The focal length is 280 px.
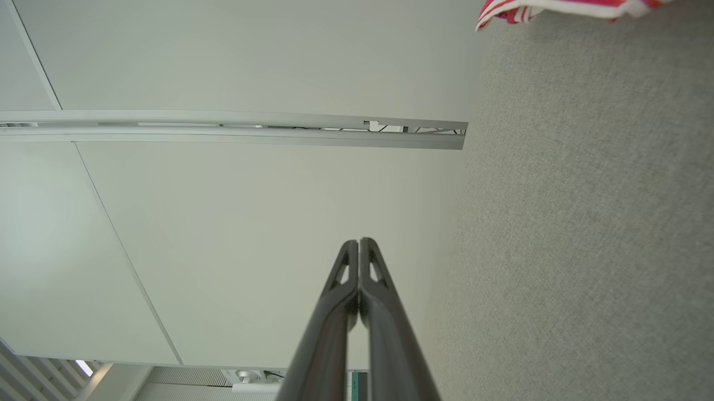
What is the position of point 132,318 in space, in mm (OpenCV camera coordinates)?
(-879, 386, 1049)

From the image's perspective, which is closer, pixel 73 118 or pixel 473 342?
pixel 473 342

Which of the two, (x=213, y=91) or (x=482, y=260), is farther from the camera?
(x=213, y=91)

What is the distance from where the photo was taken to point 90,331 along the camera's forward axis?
3.603 ft

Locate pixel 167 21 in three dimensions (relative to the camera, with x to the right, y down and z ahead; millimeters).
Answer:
(-415, -441, 583)

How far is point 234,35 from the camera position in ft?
1.952

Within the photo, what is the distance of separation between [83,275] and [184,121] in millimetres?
745

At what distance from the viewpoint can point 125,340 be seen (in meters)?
1.119

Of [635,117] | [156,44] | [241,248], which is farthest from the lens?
[241,248]

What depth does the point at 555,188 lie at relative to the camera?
19.0 cm

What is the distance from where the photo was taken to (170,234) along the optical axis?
0.860 meters

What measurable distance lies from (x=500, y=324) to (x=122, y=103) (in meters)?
0.933

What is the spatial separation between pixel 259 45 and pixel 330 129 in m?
0.238

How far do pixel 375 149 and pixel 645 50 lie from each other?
598mm

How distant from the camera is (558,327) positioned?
0.182 m

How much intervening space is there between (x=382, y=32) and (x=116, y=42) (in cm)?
61.2

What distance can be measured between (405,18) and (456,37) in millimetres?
118

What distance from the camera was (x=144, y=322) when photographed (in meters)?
1.058

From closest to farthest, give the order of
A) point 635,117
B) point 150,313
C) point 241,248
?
point 635,117 → point 241,248 → point 150,313

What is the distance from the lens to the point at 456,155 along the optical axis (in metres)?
0.704

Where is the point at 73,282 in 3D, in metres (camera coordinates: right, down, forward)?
(-1.032, 0.228, 0.959)

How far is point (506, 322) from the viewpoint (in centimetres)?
24.1

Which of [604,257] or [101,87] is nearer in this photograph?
[604,257]
